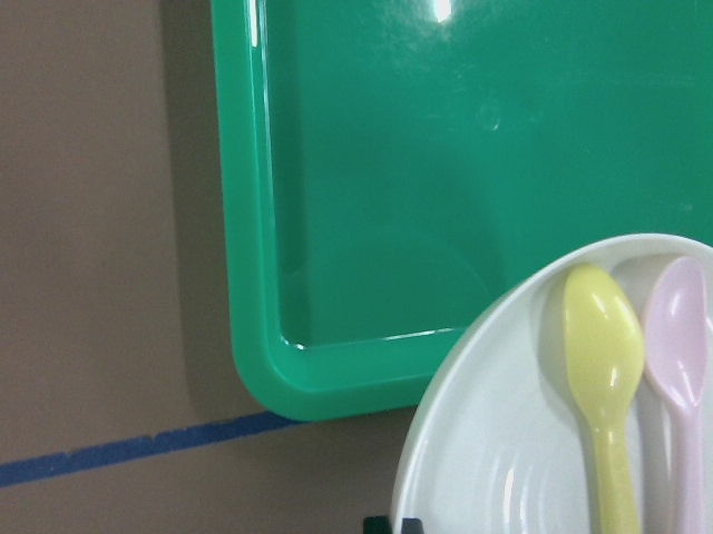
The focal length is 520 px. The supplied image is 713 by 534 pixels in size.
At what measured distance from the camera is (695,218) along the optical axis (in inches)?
11.86

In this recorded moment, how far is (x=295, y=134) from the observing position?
0.23 metres

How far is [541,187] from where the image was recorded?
27.1 centimetres

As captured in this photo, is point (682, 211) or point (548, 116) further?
point (682, 211)

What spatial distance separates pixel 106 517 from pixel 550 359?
0.655 feet

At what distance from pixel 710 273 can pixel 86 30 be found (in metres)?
0.25

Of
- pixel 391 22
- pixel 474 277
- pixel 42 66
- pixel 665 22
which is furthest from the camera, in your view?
pixel 665 22

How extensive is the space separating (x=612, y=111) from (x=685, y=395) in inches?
6.63

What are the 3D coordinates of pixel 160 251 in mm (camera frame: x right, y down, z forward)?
(-84, -7, 222)

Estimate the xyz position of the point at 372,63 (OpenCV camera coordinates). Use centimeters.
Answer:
(0.8, -9.6, 24.2)

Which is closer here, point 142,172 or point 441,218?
point 142,172

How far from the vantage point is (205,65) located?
8.67 inches

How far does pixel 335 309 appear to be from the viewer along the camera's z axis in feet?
0.80

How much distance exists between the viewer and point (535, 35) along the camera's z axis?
263 mm

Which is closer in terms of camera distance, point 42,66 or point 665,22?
point 42,66

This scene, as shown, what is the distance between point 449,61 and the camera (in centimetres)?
25.1

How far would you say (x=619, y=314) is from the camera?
16.4 cm

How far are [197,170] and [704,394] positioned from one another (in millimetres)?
214

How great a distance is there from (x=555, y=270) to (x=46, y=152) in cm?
19.7

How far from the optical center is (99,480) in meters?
0.22

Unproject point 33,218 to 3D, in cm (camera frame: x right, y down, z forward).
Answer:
(-12.9, -2.0, 20.6)

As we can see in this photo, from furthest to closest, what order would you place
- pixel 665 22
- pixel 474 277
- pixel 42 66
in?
pixel 665 22
pixel 474 277
pixel 42 66

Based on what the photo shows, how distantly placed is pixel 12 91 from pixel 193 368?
133mm
